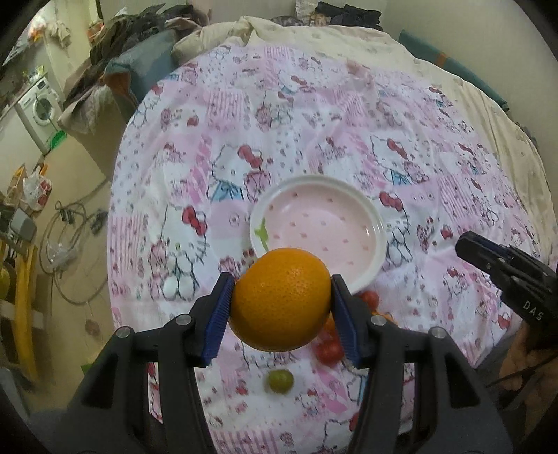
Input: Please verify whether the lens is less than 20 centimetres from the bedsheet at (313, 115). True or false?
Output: False.
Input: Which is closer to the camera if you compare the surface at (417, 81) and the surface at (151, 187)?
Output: That's the surface at (151, 187).
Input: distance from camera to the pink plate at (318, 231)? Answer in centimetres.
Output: The camera is 32 centimetres from the pink plate at (318, 231).
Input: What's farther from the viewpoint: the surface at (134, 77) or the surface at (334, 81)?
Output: I'd go with the surface at (334, 81).
